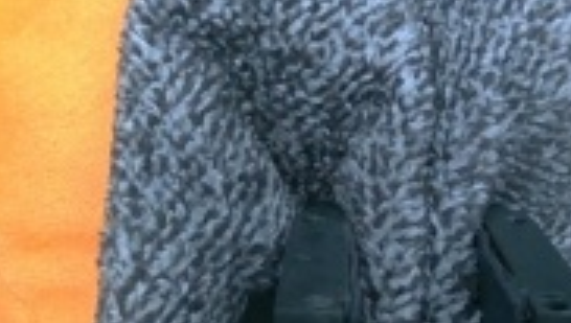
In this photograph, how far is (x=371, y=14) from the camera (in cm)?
8.7

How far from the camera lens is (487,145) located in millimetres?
88

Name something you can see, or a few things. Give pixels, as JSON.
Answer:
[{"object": "grey cloth", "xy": [421, 39]}]

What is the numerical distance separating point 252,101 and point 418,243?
2.9 cm

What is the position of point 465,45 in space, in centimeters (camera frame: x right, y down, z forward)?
(2.4, -1.5, 8.9)

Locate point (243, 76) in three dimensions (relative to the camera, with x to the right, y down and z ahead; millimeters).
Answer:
(-5, -11, 91)

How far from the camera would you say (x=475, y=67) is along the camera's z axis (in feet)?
0.29

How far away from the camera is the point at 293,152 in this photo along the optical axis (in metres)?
0.09

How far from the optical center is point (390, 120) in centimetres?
8.6

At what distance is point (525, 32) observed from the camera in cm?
8.7

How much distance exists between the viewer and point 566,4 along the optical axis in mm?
87

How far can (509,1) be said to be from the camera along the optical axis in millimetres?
88
